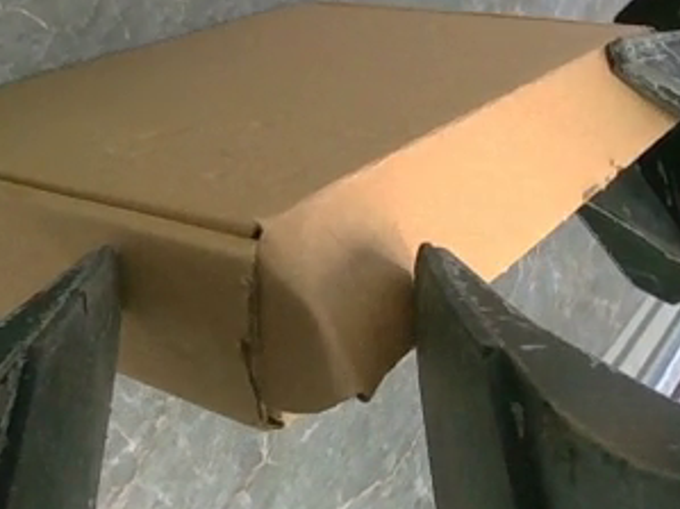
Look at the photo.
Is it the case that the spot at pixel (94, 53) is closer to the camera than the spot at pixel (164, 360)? Nope.
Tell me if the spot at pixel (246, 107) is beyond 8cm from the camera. Yep.
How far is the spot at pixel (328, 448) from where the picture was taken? 36.9cm.
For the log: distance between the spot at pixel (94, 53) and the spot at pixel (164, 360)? 15.2cm.
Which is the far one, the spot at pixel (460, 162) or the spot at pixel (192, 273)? The spot at pixel (460, 162).
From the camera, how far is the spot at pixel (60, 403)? 10.8cm.
